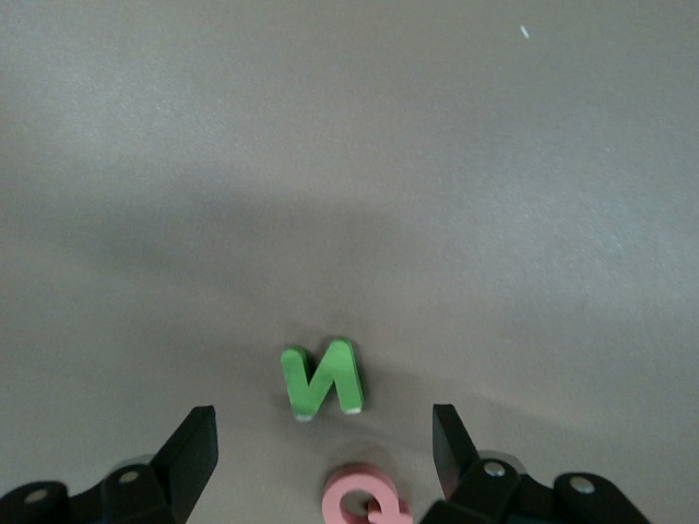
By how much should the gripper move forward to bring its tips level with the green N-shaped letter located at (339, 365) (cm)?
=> Roughly 1.3 cm
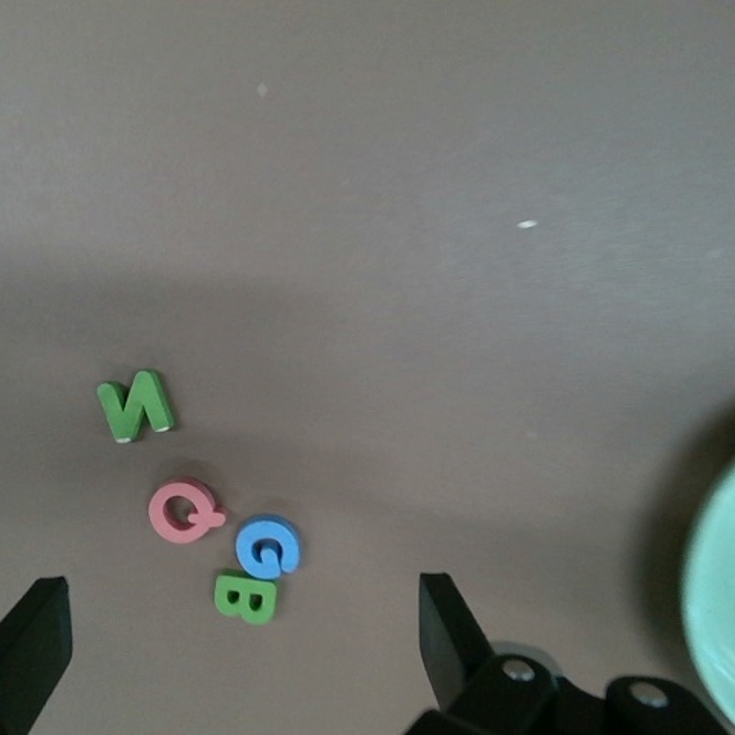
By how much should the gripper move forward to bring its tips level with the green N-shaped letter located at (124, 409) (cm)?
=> Roughly 13.5 cm
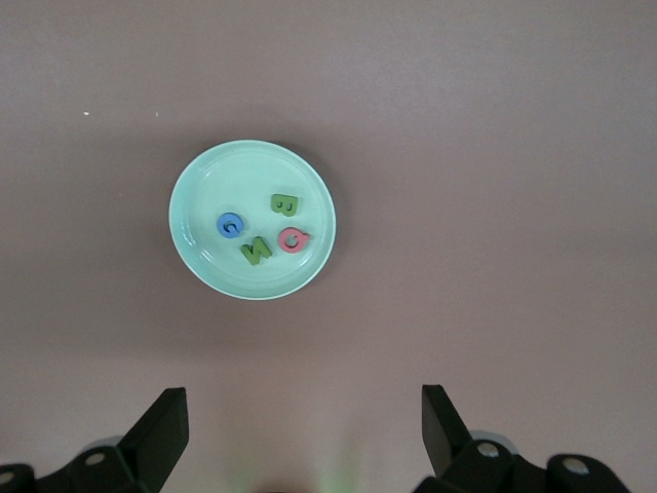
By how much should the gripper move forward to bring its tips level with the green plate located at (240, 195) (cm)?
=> Roughly 33.2 cm
